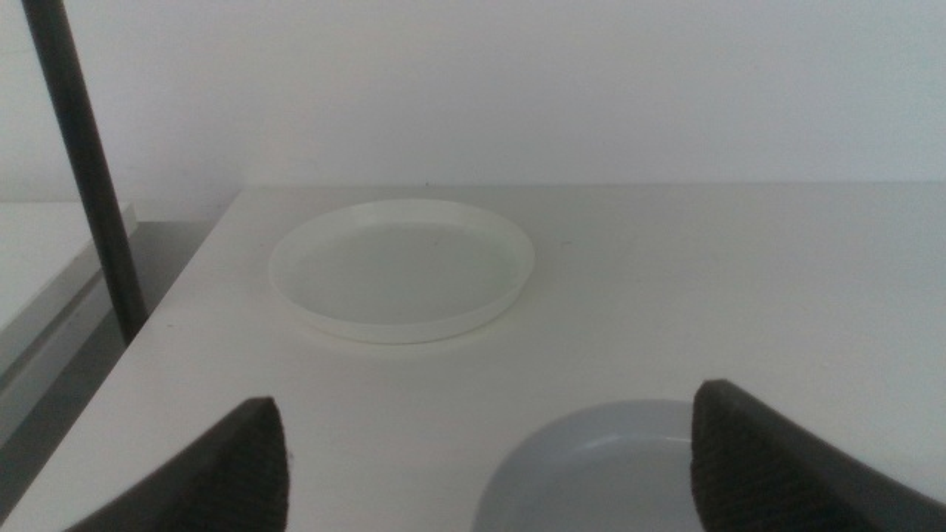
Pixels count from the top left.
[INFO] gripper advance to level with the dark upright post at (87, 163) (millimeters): 305
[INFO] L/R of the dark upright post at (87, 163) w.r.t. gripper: left
